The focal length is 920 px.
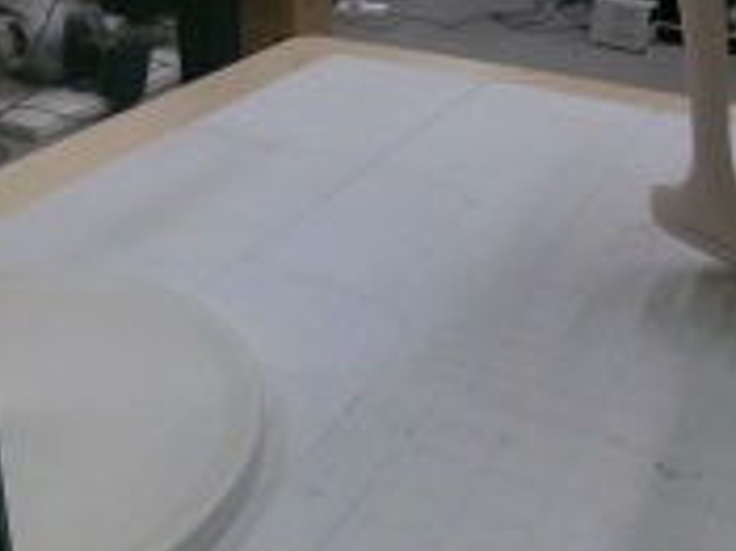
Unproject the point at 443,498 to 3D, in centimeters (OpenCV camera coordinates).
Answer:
(2.5, 7.5, 30.1)

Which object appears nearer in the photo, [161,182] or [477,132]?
[161,182]

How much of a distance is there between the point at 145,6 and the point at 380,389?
308.4 centimetres

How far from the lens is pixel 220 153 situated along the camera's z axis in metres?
0.584

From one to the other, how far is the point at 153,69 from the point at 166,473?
263.1 cm

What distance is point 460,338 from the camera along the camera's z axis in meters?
0.395

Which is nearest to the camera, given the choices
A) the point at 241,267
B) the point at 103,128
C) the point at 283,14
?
the point at 241,267

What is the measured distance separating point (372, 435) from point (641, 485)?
0.314 feet

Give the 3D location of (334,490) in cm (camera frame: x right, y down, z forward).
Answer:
(-1.2, 7.2, 30.2)

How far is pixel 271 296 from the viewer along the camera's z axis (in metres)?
0.420

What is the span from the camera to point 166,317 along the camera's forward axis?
0.371 m

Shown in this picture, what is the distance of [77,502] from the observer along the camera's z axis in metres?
0.274

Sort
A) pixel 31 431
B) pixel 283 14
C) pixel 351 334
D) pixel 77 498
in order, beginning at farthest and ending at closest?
pixel 283 14, pixel 351 334, pixel 31 431, pixel 77 498

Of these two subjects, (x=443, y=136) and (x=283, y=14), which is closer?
(x=443, y=136)

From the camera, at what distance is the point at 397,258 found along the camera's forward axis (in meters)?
0.462

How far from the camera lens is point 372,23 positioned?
3.481m

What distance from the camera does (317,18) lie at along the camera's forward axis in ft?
9.834

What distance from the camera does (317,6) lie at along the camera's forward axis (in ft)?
9.784

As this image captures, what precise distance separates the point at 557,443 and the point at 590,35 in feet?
11.091

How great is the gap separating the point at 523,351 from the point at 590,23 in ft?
11.307

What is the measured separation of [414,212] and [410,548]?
26.4cm

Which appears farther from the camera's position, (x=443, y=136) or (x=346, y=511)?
(x=443, y=136)

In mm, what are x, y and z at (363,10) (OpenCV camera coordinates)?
(-20, -1016, 3642)
